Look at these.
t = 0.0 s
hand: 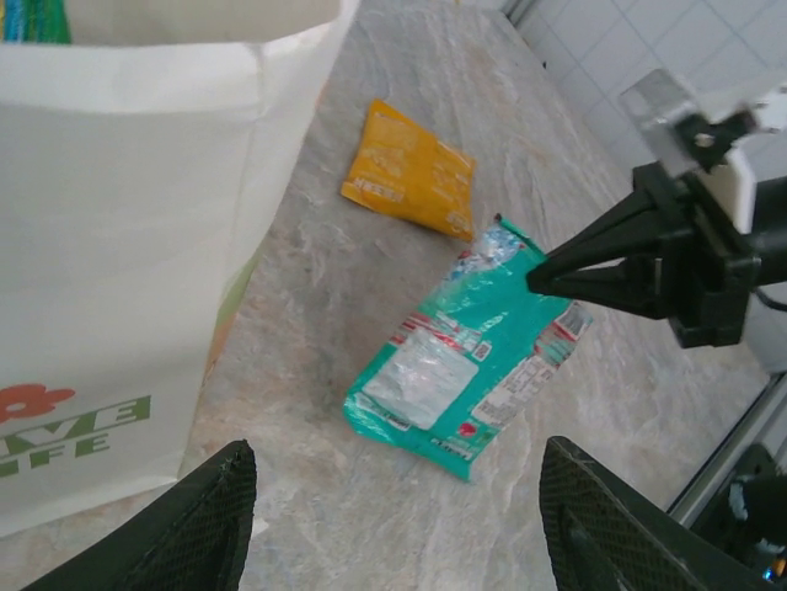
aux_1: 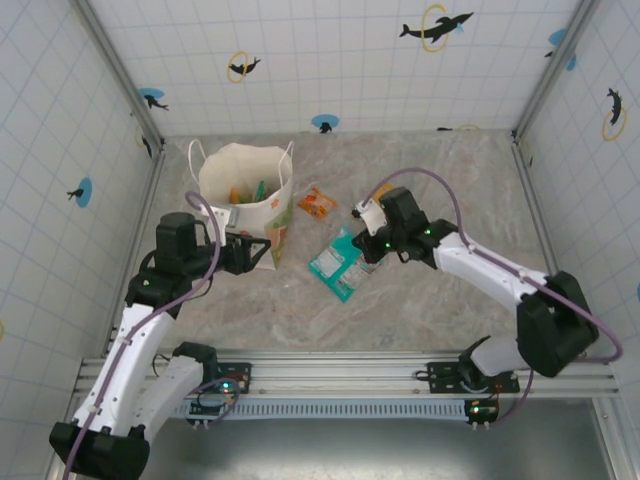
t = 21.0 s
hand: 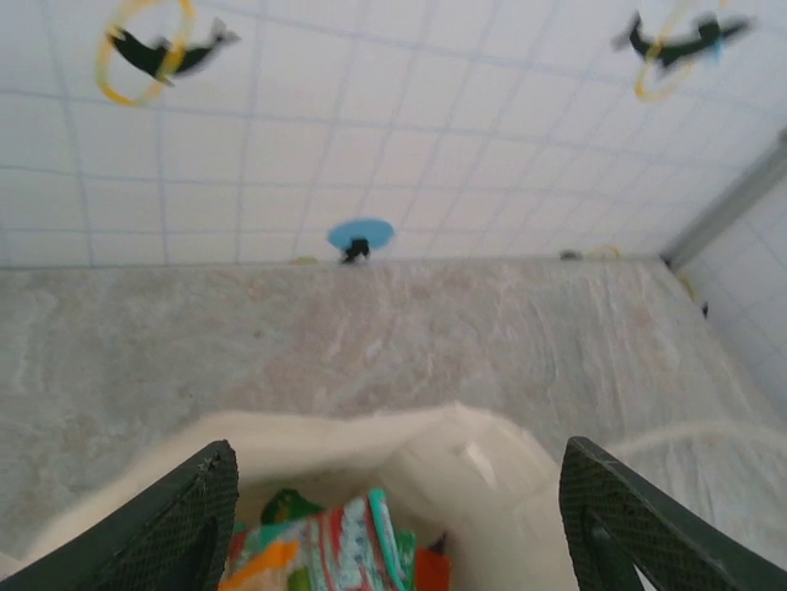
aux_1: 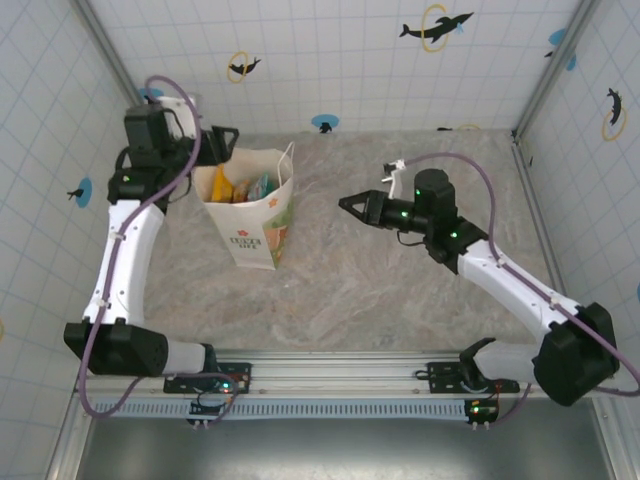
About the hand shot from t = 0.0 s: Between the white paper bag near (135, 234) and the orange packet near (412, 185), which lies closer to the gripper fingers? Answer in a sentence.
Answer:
The jaws are nearer to one of the white paper bag near (135, 234) and the orange packet near (412, 185), namely the white paper bag.
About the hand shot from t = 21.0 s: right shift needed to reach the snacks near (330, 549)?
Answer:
No
